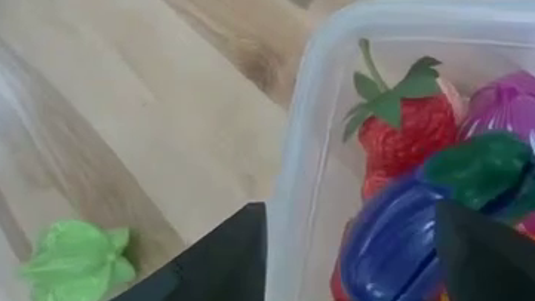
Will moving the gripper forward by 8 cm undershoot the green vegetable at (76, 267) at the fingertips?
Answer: yep
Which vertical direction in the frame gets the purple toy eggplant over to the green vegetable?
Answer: down
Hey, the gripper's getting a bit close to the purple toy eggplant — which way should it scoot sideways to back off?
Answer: left
